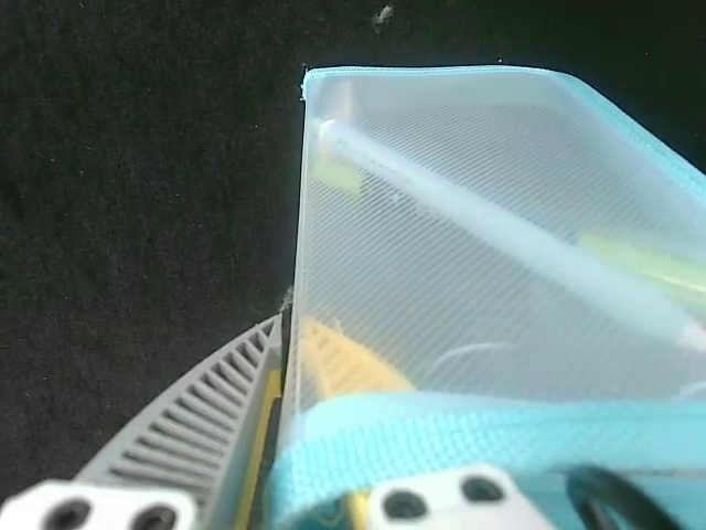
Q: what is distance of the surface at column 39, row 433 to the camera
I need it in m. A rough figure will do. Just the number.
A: 0.26
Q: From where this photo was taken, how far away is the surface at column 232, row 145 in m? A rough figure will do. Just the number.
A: 0.24
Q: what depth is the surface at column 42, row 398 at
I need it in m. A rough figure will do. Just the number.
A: 0.26
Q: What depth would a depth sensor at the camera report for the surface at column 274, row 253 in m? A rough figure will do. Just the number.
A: 0.25
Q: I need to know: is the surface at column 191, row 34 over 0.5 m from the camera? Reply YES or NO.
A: NO
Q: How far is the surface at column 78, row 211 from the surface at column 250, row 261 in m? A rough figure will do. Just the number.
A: 0.09
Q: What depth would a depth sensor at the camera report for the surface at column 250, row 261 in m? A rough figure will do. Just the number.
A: 0.25
